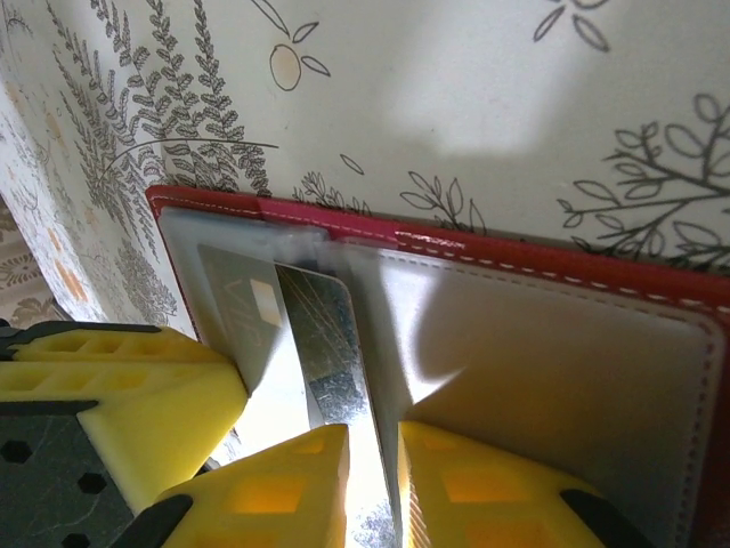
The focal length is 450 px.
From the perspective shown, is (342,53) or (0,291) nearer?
(342,53)

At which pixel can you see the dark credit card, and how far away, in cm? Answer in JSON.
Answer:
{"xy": [326, 347], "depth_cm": 9.7}

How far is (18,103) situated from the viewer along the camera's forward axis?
0.23m

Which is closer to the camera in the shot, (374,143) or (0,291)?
(374,143)

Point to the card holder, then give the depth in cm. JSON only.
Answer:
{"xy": [572, 268], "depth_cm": 5.7}

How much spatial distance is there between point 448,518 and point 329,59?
0.07 metres

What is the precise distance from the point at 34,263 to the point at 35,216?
0.25 m

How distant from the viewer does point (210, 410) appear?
0.405 feet

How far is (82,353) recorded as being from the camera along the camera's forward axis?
0.418 feet

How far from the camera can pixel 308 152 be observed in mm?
85

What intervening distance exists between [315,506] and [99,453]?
0.228 ft

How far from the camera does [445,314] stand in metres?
0.07

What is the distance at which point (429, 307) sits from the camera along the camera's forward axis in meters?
0.08

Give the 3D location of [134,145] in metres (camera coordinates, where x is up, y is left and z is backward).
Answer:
(0.042, 0.077, -0.145)

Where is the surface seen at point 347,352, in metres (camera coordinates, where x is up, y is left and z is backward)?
(-0.016, 0.004, -0.092)

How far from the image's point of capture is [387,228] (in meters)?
0.08

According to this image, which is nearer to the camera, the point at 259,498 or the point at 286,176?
the point at 259,498

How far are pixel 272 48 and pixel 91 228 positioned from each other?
0.668 ft

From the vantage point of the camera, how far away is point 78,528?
0.11 metres
